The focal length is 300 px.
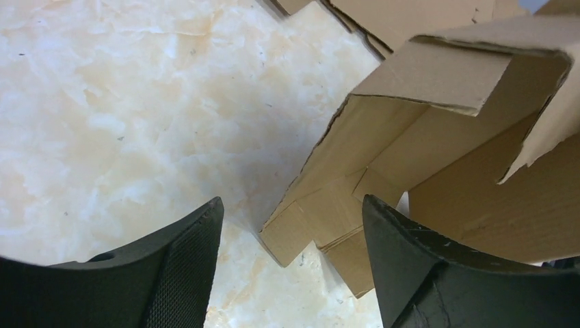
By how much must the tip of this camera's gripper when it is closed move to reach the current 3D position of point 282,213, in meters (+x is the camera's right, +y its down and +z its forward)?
(-0.011, 0.024, 0.112)

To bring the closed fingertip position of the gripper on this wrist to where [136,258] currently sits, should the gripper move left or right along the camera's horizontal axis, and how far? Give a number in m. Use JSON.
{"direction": "left", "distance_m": 0.039}

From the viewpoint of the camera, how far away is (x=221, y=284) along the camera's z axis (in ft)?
0.750

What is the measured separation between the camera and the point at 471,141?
0.212 meters

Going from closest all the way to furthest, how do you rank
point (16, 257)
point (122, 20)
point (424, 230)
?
1. point (424, 230)
2. point (16, 257)
3. point (122, 20)

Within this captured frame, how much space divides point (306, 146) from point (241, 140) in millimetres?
63

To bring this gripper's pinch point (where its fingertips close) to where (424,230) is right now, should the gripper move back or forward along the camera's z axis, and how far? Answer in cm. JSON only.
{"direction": "back", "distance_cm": 4.8}

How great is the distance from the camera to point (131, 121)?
0.233m

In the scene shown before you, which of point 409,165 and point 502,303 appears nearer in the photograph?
point 502,303

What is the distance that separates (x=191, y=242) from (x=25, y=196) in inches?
6.77

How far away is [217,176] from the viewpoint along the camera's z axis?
9.78 inches

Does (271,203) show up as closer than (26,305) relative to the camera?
No

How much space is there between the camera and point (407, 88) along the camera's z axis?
0.310 feet

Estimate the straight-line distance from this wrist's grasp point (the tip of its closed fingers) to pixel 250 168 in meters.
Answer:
0.120

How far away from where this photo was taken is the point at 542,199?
0.561ft

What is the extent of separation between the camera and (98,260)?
0.239 ft

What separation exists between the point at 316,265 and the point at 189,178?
0.436ft

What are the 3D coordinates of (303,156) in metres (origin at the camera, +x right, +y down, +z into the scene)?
(0.008, -0.007, 0.285)

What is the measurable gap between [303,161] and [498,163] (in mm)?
155

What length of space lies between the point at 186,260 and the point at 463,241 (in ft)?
0.661

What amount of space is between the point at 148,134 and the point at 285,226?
0.136 meters

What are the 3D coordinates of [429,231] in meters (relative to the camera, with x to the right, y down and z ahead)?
(0.046, 0.023, 0.100)

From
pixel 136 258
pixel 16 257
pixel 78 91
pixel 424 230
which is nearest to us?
pixel 136 258

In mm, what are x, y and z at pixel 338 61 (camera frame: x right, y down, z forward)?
(50, -116, 333)

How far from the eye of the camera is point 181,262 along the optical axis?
0.093 metres

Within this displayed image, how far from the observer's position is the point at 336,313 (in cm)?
25.9

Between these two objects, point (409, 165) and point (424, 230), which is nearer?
point (424, 230)
